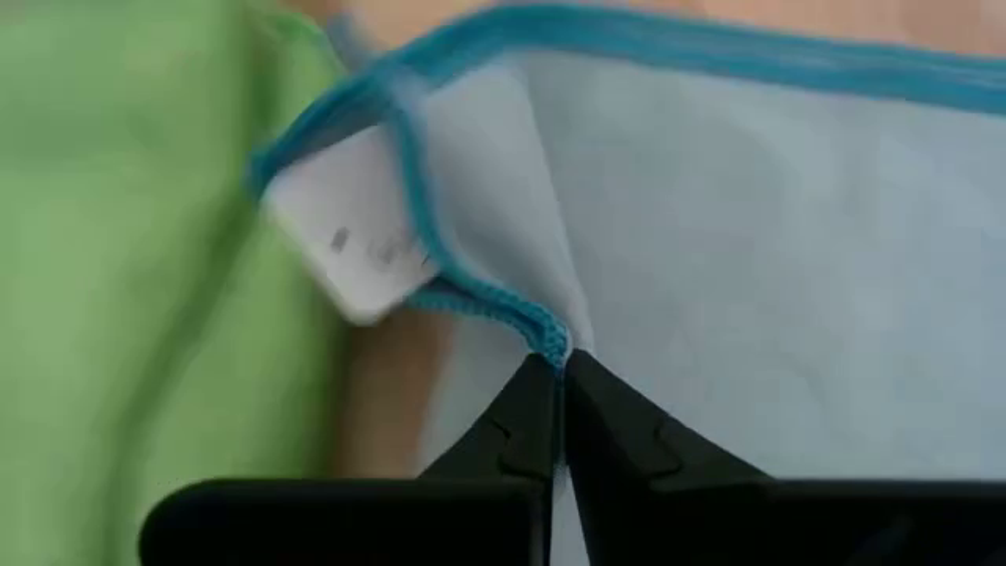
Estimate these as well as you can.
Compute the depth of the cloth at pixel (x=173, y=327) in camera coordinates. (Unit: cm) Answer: 12.8 cm
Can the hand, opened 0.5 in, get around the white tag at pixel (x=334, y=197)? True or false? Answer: false
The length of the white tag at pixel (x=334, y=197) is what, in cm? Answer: 3.9 cm
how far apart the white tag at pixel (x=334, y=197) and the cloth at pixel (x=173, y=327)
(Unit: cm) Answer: 5.5 cm
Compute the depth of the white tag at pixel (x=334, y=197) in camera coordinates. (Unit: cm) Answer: 11.7 cm
